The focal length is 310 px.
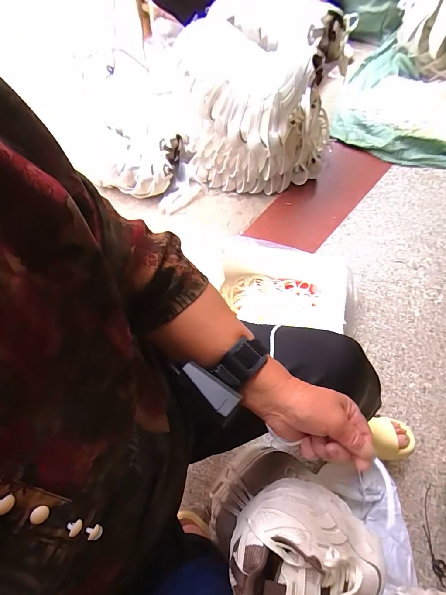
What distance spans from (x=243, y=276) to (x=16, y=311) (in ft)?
2.458

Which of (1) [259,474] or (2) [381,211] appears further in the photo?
(2) [381,211]

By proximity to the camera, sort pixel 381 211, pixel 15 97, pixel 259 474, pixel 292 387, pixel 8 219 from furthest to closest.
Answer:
1. pixel 381 211
2. pixel 259 474
3. pixel 292 387
4. pixel 15 97
5. pixel 8 219

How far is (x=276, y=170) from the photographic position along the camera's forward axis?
1.036 metres

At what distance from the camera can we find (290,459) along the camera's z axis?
47.5 cm

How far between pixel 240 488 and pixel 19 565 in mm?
362

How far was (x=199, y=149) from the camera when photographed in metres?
1.129

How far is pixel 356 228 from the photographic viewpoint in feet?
3.406

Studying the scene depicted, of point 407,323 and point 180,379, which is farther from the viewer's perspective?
point 407,323

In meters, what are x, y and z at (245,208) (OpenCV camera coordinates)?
(0.083, -0.270, 1.114)

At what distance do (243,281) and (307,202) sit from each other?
394 mm

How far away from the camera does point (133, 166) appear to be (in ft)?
3.701

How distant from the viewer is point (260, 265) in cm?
88.0

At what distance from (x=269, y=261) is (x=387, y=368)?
45.1 centimetres

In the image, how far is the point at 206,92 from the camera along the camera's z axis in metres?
0.989

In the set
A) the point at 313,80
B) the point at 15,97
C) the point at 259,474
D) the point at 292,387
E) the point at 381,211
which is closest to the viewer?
the point at 15,97

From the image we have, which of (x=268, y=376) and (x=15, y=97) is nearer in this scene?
(x=15, y=97)

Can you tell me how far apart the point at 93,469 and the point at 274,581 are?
0.246m

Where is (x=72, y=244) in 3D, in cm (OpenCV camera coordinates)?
(-8.9, -2.6, 19.6)

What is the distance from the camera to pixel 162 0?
4.545 feet

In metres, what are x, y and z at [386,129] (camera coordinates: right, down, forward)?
(0.542, -0.516, 1.129)

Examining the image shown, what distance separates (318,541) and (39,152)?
1.384ft

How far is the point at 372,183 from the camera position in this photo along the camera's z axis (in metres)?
1.091
